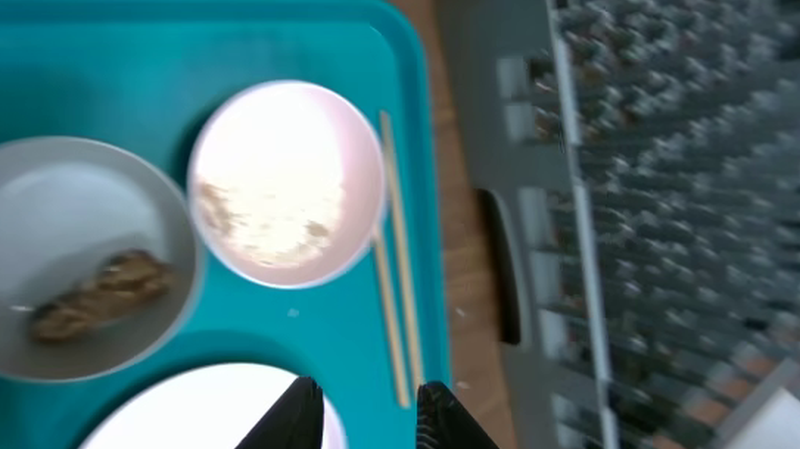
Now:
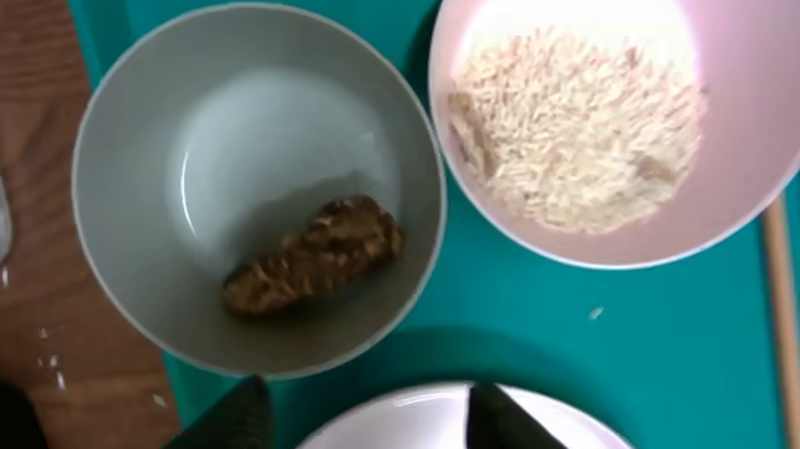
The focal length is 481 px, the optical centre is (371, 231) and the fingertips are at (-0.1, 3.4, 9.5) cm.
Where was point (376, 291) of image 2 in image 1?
[155, 313]
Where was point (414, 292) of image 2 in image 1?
[182, 310]
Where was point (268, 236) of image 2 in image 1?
[64, 281]
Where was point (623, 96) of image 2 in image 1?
[302, 188]
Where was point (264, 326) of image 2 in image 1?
[68, 346]
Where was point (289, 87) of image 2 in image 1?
[82, 175]
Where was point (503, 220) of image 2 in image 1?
[234, 262]
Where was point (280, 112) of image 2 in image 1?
[76, 192]
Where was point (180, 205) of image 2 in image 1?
out of view
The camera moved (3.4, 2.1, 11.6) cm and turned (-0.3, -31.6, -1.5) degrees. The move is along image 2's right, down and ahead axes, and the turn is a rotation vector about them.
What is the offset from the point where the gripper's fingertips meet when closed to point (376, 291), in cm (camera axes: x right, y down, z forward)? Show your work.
Same point in image 1: (155, 313)
Lens distortion: small
Corrected for the turn = (155, 313) rotated by (0.3, 31.6, 1.5) degrees = (432, 302)
Parallax in x = 432 - 376 = 56 px
Pixels from centre = 432 - 371 = 61 px
Depth = (focal length * move right - pixels from centre * move ahead) / parallax = (481 * 3.4 - 61 * 11.6) / 56 = (1635.4 - 707.6) / 56 = 927.8 / 56 = 16.6 cm
Right of the camera = (x - centre x) * depth / focal length = (376 - 371) * 16.6 / 481 = 0.2 cm
Down from the camera = (y - centre y) * depth / focal length = (291 - 231) * 16.6 / 481 = 2.1 cm
From the fingertips = (right, down, depth) - fingertips = (0.2, 2.1, 16.6) - (-0.1, 3.4, 9.5) = (0.3, -1.3, 7.1) cm
Between the fingers? no
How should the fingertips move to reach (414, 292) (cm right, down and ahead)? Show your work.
Same point in image 1: (182, 310)
Lens distortion: small
Corrected for the turn = (182, 310) rotated by (0.3, 31.6, 1.5) degrees = (455, 302)
Parallax in x = 455 - 414 = 41 px
Pixels from centre = 455 - 371 = 84 px
Depth = (focal length * move right - pixels from centre * move ahead) / parallax = (481 * 3.4 - 84 * 11.6) / 41 = (1635.4 - 974.4) / 41 = 661 / 41 = 16.1 cm
Right of the camera = (x - centre x) * depth / focal length = (414 - 371) * 16.1 / 481 = 1.4 cm
Down from the camera = (y - centre y) * depth / focal length = (292 - 231) * 16.1 / 481 = 2.0 cm
From the fingertips = (right, down, depth) - fingertips = (1.4, 2.0, 16.1) - (-0.1, 3.4, 9.5) = (1.5, -1.4, 6.6) cm
Between the fingers? no
